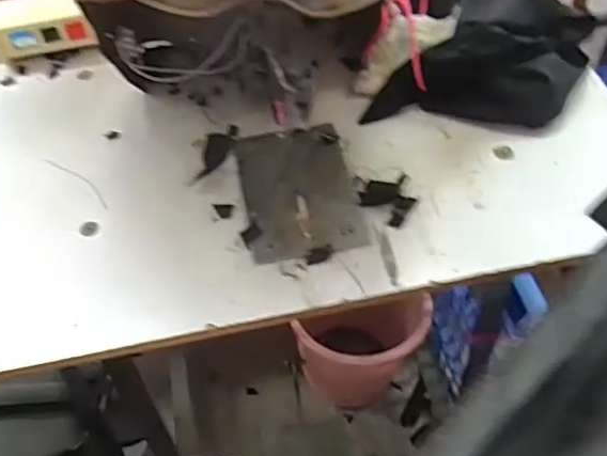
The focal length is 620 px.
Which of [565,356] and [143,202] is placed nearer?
[565,356]

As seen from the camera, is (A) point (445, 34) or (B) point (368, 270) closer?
(B) point (368, 270)

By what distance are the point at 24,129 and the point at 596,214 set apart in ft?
1.64

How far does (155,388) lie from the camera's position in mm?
975

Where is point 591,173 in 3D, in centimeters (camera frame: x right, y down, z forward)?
(22.9, -4.3, 50.1)

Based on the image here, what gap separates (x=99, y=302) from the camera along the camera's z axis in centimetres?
47.3

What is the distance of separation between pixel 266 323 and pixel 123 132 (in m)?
0.25

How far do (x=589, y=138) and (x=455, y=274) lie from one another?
175 millimetres

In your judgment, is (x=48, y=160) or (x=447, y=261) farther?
(x=48, y=160)

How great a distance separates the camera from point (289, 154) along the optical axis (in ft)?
1.79

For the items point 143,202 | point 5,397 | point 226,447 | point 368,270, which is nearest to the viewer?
point 368,270

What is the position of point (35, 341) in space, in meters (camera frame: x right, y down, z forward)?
(-0.198, 0.084, 0.447)

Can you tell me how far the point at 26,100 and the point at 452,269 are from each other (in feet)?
1.46

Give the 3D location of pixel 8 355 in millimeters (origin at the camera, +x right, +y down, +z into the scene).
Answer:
(-215, 93, 439)

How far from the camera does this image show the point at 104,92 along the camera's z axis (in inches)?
24.26

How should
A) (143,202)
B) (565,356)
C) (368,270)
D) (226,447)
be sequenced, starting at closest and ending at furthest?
1. (565,356)
2. (368,270)
3. (143,202)
4. (226,447)

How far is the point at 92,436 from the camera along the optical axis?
2.305 feet

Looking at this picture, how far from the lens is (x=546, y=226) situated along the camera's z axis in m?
0.48

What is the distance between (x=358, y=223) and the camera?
0.50m

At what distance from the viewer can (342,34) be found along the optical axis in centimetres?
64.7

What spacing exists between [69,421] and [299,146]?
1.380 feet

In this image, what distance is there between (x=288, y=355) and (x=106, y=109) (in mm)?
644

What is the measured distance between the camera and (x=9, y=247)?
49.5 centimetres
